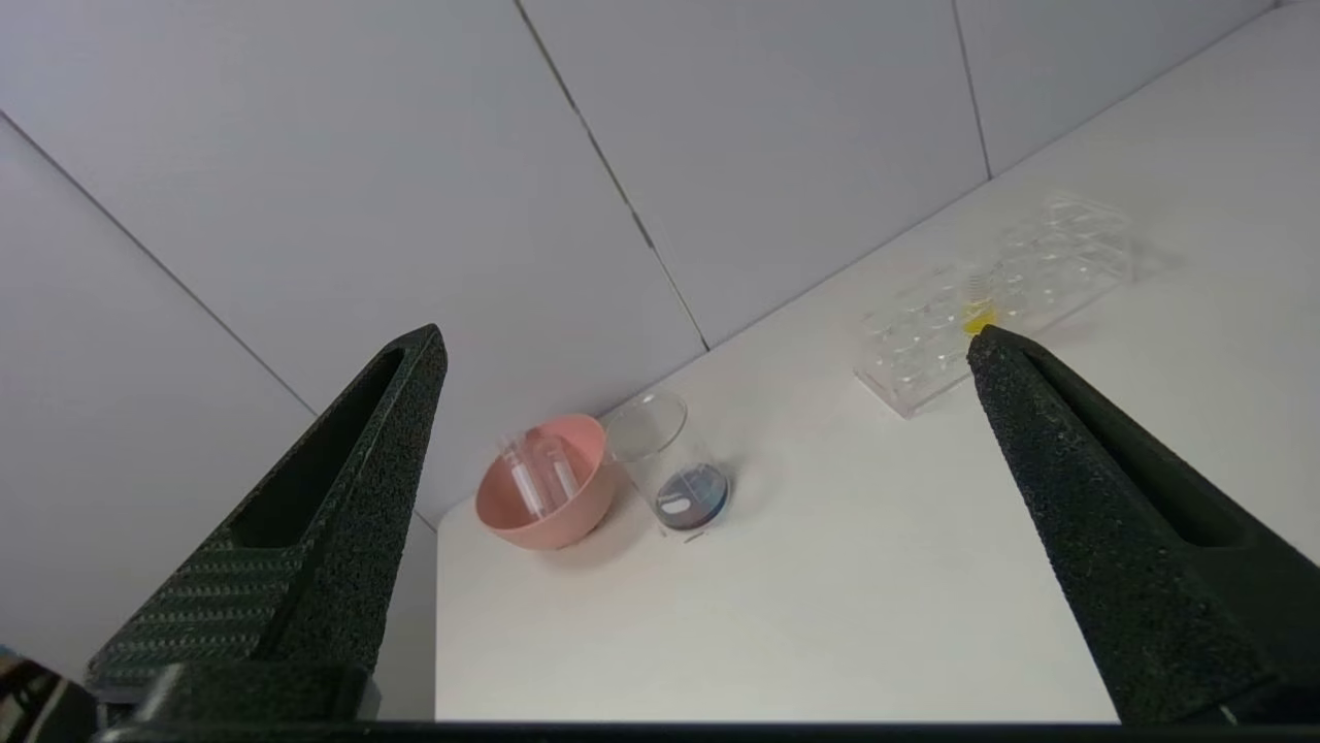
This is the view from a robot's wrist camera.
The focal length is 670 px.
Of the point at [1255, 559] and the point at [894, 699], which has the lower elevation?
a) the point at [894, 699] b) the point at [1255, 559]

a)

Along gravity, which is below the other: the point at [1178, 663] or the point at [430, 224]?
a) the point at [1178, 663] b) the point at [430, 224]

b)

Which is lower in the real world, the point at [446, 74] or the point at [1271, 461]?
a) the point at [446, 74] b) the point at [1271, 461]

b)

